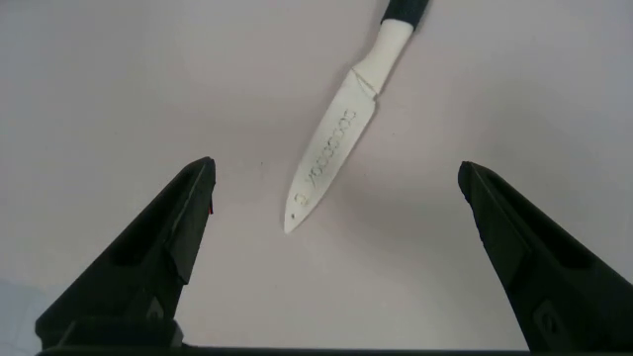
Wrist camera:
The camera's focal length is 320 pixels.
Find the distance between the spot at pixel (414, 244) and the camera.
24.7cm.
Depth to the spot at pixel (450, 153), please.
24.8cm or so.
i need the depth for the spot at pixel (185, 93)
It's roughly 25.7cm from the lens.
